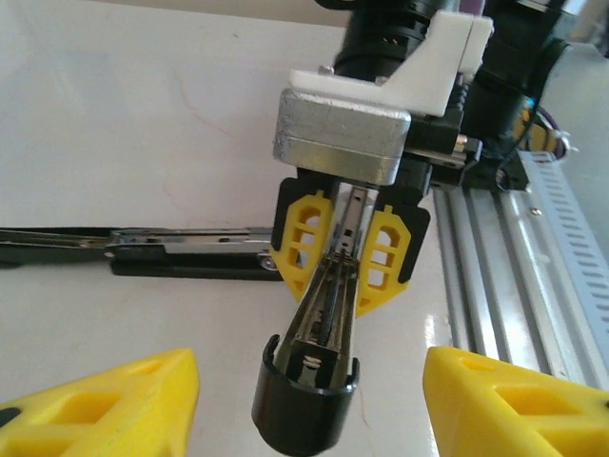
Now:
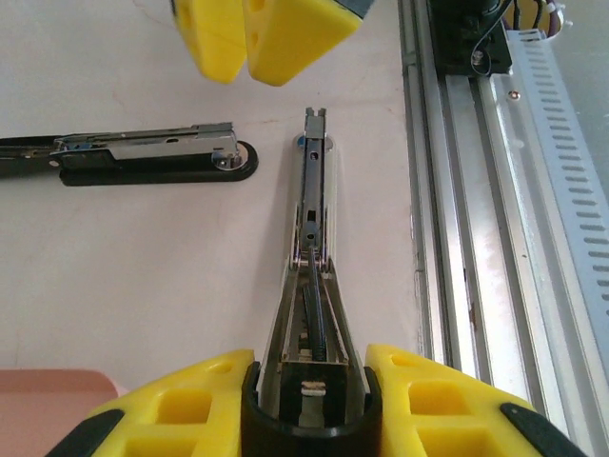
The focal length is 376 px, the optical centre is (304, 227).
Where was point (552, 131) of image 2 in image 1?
[572, 248]
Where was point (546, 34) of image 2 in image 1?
[555, 157]
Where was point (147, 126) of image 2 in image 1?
[195, 220]
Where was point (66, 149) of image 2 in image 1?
[122, 242]
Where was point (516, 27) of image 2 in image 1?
[527, 148]
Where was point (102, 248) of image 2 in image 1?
[147, 341]
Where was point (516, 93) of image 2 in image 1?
[536, 210]
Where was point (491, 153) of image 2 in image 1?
[518, 266]
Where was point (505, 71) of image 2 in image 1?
[523, 189]
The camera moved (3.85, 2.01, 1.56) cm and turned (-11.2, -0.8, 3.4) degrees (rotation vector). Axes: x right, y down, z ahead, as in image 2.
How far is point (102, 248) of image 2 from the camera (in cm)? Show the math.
In image 1: (147, 341)
Lens distortion: small
Corrected for the turn = (147, 341) rotated by (11.2, 0.8, -3.4) degrees = (164, 272)
Disparity in x = 164 − 102 = 62 px
Pixels from centre = 164 − 304 = -140 px
Depth = (focal length × move right − pixels from centre × move ahead) / disparity = (376 × 3.85 − (-140) × 1.56) / 62 = (1447.6 − (-218.4)) / 62 = 1666 / 62 = 26.9 cm
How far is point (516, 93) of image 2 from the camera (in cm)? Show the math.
In image 1: (536, 210)
Lens distortion: small
Corrected for the turn = (536, 210) rotated by (11.2, 0.8, -3.4) degrees = (547, 120)
Disparity in x = 547 − 516 = 31 px
Pixels from centre = 547 − 304 = 243 px
Depth = (focal length × move right − pixels from centre × move ahead) / disparity = (376 × 3.85 − 243 × 1.56) / 31 = (1447.6 − 379.08) / 31 = 1068.52 / 31 = 34.5 cm
